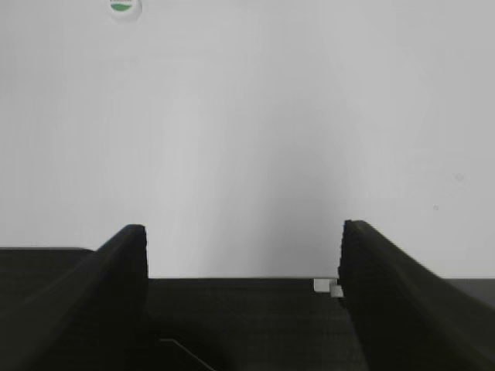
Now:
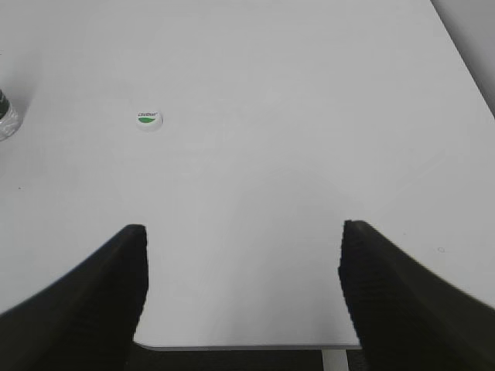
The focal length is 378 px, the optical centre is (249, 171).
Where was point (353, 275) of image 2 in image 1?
on the gripper
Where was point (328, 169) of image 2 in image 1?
[347, 80]
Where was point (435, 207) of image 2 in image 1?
[468, 128]
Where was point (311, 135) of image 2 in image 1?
[330, 35]
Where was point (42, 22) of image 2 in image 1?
out of view
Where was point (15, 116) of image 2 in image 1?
out of view
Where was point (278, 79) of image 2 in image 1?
out of view
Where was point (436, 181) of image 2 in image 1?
[473, 96]
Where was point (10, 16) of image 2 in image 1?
out of view
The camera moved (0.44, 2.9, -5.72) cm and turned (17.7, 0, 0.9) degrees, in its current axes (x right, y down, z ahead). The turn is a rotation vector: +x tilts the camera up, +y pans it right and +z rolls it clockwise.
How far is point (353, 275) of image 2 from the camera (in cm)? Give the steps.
Match in image 1: it moves with the camera, so can't triangulate
Estimated depth ≈ 10.9 cm
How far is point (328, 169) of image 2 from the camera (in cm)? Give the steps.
Match in image 1: (347, 80)
Lens distortion: small
Corrected for the turn = (347, 80) rotated by (-17.7, 0, -0.9) degrees = (344, 197)
Disparity in y = 197 − 169 = 28 px
Pixels from centre = 197 − 171 = 26 px
Depth = (focal length × move down − pixels from centre × move ahead) / disparity = (378 × 2.9 − 26 × (-5.72)) / 28 = (1096.2 − (-148.72)) / 28 = 1244.92 / 28 = 44.5 cm
